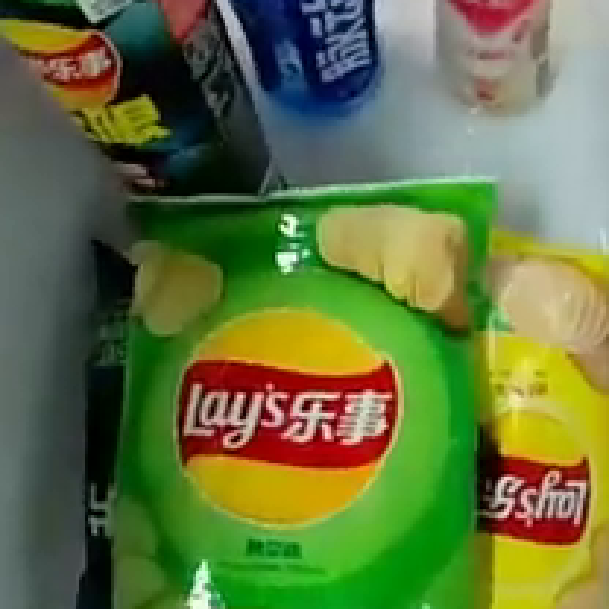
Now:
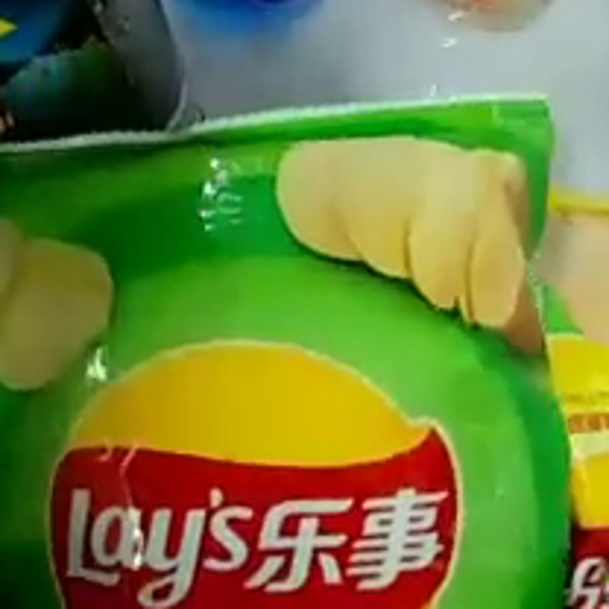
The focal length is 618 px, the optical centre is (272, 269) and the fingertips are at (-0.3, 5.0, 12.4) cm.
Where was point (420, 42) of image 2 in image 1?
[447, 129]
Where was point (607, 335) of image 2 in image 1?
[535, 334]
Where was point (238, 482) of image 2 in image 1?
[282, 380]
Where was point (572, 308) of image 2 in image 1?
[509, 315]
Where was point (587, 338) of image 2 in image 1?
[519, 335]
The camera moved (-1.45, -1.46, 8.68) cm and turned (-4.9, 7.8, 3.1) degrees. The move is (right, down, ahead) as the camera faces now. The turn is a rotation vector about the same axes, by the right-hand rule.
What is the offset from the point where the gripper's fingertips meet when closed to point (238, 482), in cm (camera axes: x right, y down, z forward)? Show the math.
Same point in image 1: (282, 380)
Lens distortion: small
With the camera's turn undone = (282, 380) rotated by (4.9, -7.8, -3.1) degrees = (202, 328)
Shift in y = 328 - 482 = -154 px
Pixels from centre = 328 - 269 = 59 px
Depth = (focal length × move down - pixels from centre × move ahead) / shift = (618 × (-1.46) - 59 × 8.68) / (-154) = (-902.28 - 512.12) / (-154) = -1414.4 / (-154) = 9.2 cm
Right of the camera = (x - centre x) × depth / focal length = (238 - 272) × 9.2 / 618 = -0.5 cm
Down from the camera = (y - centre y) × depth / focal length = (482 - 269) × 9.2 / 618 = 3.2 cm
From the fingertips = (right, down, depth) - fingertips = (-0.5, 3.2, 9.2) - (-0.3, 5.0, 12.4) = (-0.2, -1.8, -3.2) cm
If I closed now, would that point be between the fingertips? maybe
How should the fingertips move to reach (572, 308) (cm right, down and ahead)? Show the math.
Same point in image 1: (509, 315)
Lens distortion: large, but it has little effect on this depth
With the camera's turn undone = (509, 315) rotated by (4.9, -7.8, -3.1) degrees = (417, 251)
Shift in x = 417 - 572 = -155 px
Pixels from centre = 417 - 272 = 145 px
Depth = (focal length × move right - pixels from centre × move ahead) / shift = (618 × (-1.45) - 145 × 8.68) / (-155) = (-896.1 - 1258.6) / (-155) = -2154.7 / (-155) = 13.9 cm
Right of the camera ≈ 7.4 cm
Down from the camera ≈ 1.0 cm
From the fingertips = (right, down, depth) - fingertips = (7.4, 1.0, 13.9) - (-0.3, 5.0, 12.4) = (7.7, -4.0, 1.5) cm
If I closed now, would that point be between the fingertips? no
